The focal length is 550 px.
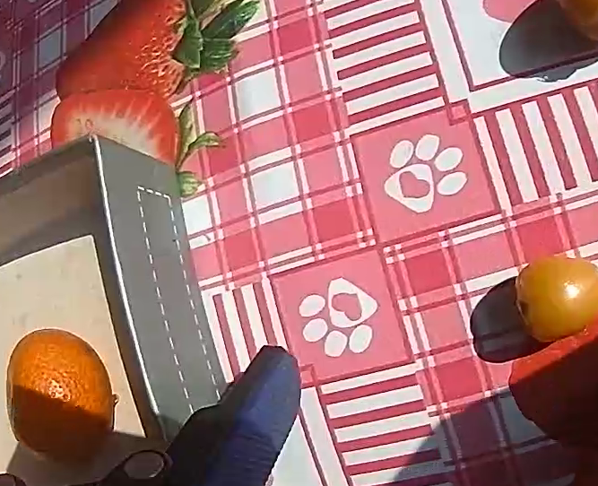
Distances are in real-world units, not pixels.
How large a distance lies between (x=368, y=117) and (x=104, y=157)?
6.6 cm

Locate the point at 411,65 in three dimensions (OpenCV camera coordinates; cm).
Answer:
(2.7, -4.5, 13.4)

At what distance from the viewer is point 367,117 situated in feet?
0.45

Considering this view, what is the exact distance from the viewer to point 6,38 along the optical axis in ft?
0.65

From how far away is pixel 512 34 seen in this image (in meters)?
0.12

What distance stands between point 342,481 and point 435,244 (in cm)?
6.6

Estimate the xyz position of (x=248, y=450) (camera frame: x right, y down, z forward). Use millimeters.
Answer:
(-11, 37, 95)

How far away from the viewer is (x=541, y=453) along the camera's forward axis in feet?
0.38

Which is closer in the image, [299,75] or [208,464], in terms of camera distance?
[208,464]

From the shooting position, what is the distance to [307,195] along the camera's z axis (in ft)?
0.46

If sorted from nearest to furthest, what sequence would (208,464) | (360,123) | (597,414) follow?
(208,464)
(597,414)
(360,123)

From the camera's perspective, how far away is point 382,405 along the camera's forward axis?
131mm

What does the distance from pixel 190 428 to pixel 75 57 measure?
5.62 inches

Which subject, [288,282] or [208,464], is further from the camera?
[288,282]

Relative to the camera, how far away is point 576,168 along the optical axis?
0.12m

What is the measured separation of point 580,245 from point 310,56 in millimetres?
86

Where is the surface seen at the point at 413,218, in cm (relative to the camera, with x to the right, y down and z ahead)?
(2.8, -0.6, 13.1)

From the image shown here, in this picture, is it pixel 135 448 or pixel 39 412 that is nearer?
pixel 39 412

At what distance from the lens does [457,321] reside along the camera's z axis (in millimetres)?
125

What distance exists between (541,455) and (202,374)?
8.4 centimetres

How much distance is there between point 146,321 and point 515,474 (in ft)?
0.30

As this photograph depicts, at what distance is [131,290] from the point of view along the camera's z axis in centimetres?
12.0

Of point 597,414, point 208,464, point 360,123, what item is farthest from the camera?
point 360,123
